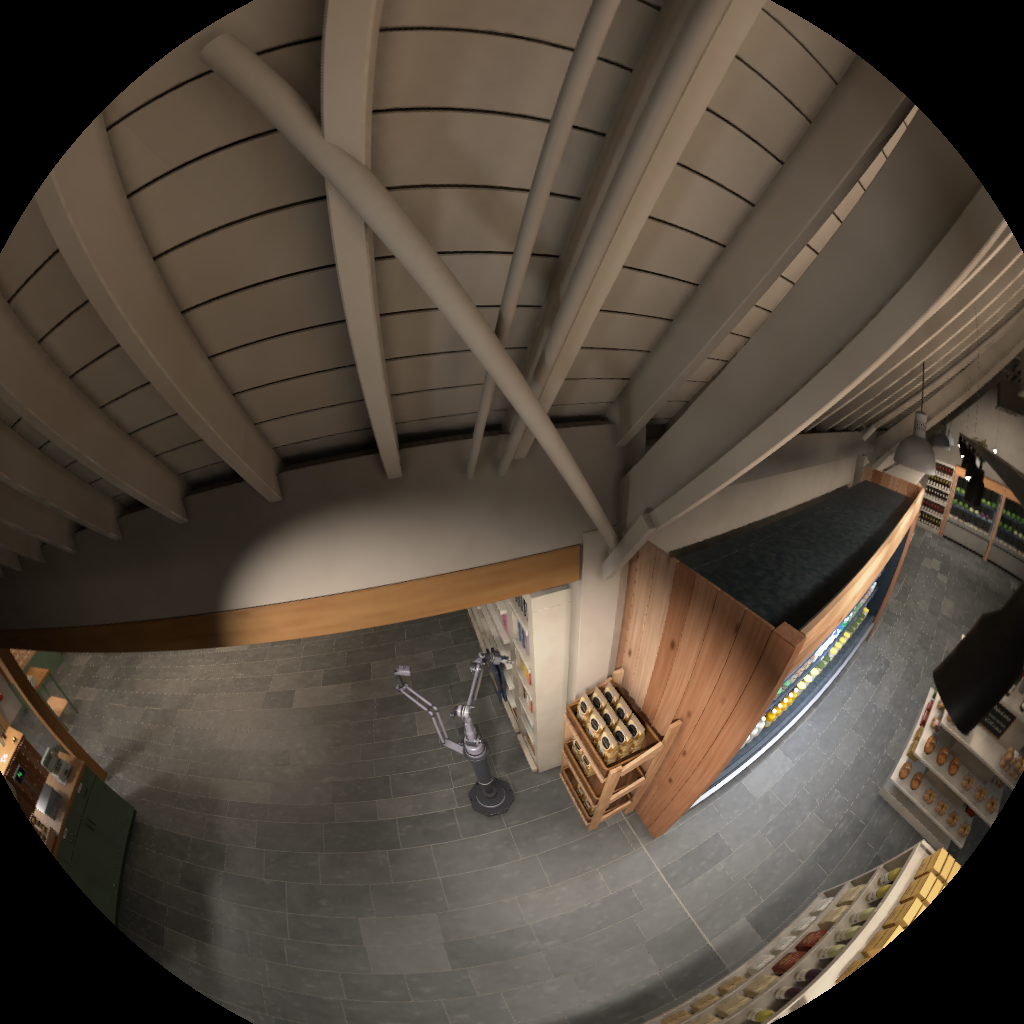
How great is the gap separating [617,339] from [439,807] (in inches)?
129.31

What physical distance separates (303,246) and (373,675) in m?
4.09

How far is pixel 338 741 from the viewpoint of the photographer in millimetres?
2599

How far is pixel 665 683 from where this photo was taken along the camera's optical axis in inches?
60.36

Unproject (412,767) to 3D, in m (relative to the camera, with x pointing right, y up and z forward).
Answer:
(-0.891, -2.288, 2.417)

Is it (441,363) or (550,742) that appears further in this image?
(550,742)

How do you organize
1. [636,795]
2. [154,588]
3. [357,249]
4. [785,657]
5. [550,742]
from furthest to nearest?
[550,742]
[636,795]
[154,588]
[785,657]
[357,249]

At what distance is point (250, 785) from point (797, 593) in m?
4.54

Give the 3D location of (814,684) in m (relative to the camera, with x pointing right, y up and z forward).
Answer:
(2.971, -1.694, 2.161)

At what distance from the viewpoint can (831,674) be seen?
215.2cm

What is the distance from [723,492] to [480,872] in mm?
3220

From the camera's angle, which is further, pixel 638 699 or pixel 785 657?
pixel 638 699

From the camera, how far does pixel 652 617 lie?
5.273 ft

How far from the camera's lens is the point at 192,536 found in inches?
37.28

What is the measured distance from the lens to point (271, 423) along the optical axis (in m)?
0.88

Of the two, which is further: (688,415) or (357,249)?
(688,415)

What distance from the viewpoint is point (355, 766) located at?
2.36 meters

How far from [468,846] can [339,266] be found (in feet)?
10.48

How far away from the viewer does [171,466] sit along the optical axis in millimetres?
821

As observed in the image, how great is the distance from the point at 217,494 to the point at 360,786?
278.1cm

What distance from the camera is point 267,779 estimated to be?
2.00m

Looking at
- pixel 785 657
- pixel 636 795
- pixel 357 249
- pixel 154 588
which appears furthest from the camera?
pixel 636 795

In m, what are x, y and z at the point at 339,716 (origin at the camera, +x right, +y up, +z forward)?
(-1.827, -2.165, 2.898)
